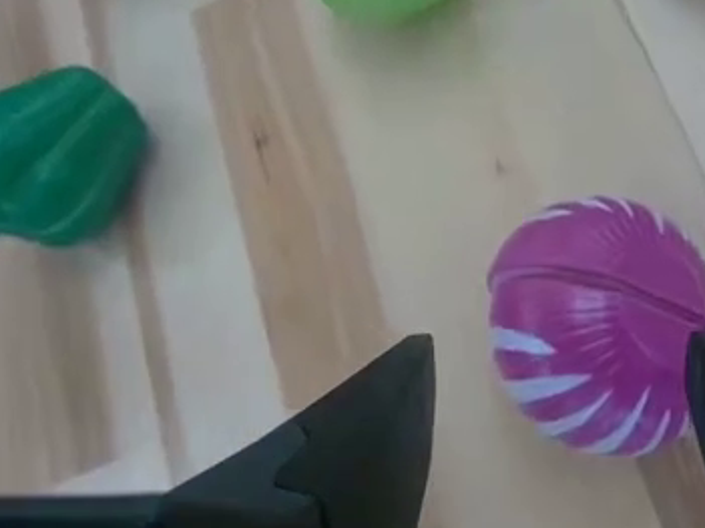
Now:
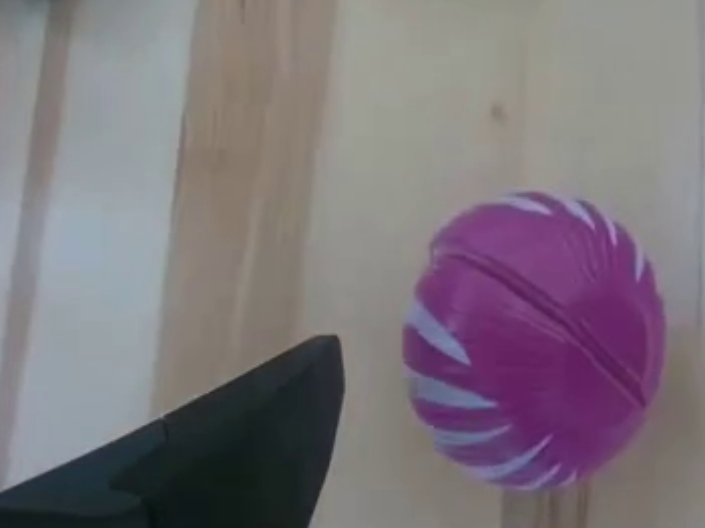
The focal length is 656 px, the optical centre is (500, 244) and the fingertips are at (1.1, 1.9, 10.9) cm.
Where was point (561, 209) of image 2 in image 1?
[579, 207]
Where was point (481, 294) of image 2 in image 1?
[543, 295]
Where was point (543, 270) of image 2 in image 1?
[584, 255]
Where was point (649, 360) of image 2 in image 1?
out of view
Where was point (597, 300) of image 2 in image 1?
[638, 261]
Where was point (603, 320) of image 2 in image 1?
[651, 276]
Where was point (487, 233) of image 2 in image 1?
[529, 248]
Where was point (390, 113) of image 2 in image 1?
[415, 205]
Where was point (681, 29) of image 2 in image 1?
[617, 38]
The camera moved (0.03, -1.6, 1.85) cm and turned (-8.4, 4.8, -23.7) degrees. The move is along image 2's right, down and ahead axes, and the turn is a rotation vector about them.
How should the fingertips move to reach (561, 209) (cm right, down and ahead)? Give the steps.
Same point in image 1: (579, 207)
Lens distortion: small
Without the rotation = (579, 207) rotated by (8.4, -4.8, 23.7) degrees = (554, 137)
Shift in y = 137 − 209 = -72 px
Pixels from centre = 137 − 244 = -107 px
Depth = (focal length × move down − pixels from centre × move ahead) / shift = (656 × (-1.6) − (-107) × 1.85) / (-72) = (-1049.6 − (-197.95)) / (-72) = -851.65 / (-72) = 11.8 cm
Right of the camera = (x − centre x) × depth / focal length = (561 − 500) × 11.8 / 656 = 1.1 cm
Down from the camera = (y − centre y) × depth / focal length = (209 − 244) × 11.8 / 656 = -0.6 cm
Offset = (right, down, depth) − fingertips = (1.1, -0.6, 11.8) − (1.1, 1.9, 10.9) = (0.0, -2.5, 0.9) cm
Would closing now pinch that exact spot? no
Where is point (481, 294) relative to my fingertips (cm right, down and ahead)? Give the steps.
Same point in image 1: (543, 295)
Lens distortion: small
Without the rotation = (543, 295) rotated by (8.4, -4.8, 23.7) degrees = (485, 203)
Shift in y = 203 − 294 = -91 px
Pixels from centre = 203 − 244 = -41 px
Depth = (focal length × move down − pixels from centre × move ahead) / shift = (656 × (-1.6) − (-41) × 1.85) / (-91) = (-1049.6 − (-75.85)) / (-91) = -973.75 / (-91) = 10.7 cm
Right of the camera = (x − centre x) × depth / focal length = (481 − 500) × 10.7 / 656 = -0.3 cm
Down from the camera = (y − centre y) × depth / focal length = (294 − 244) × 10.7 / 656 = 0.8 cm
Offset = (right, down, depth) − fingertips = (-0.3, 0.8, 10.7) − (1.1, 1.9, 10.9) = (-1.4, -1.1, -0.2) cm
Would closing now pinch that exact spot? maybe
